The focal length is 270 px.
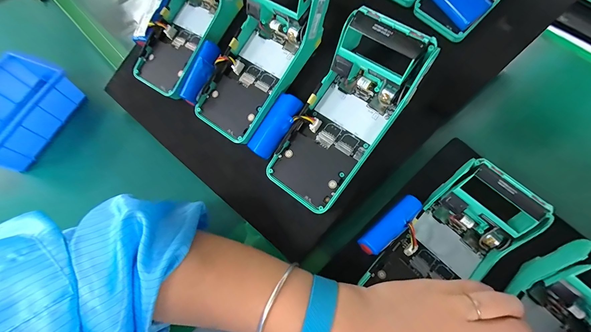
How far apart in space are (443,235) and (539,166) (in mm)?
430

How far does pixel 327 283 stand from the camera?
219 millimetres

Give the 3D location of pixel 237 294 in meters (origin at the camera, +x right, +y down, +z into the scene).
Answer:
(-0.045, 0.100, 0.207)

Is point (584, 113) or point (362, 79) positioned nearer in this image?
point (362, 79)

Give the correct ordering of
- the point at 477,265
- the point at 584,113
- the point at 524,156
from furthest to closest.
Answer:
the point at 524,156 → the point at 584,113 → the point at 477,265

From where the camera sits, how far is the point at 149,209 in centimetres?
20.3

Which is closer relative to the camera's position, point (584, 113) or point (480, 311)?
point (480, 311)

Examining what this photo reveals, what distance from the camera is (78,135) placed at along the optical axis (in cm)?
36.0

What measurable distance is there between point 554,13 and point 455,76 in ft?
0.409

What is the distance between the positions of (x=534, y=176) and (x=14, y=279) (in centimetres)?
74.8

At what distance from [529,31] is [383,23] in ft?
0.780

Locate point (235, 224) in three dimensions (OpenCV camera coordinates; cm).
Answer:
(-7.1, 6.9, 31.7)

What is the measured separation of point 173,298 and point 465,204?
0.843 ft

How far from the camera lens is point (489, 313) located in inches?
8.05

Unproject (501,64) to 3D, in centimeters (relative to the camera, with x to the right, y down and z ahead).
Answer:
(24.8, -12.2, 32.1)

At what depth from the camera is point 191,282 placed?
197mm

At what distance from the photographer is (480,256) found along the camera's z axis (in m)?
0.258

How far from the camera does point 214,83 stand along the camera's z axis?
0.960 ft

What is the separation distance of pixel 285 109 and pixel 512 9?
1.004 ft

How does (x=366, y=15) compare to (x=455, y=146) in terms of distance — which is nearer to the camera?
(x=366, y=15)

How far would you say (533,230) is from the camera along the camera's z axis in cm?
22.6

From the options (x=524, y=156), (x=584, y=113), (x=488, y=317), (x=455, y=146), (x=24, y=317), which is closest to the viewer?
(x=24, y=317)

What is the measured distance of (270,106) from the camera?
27.5cm
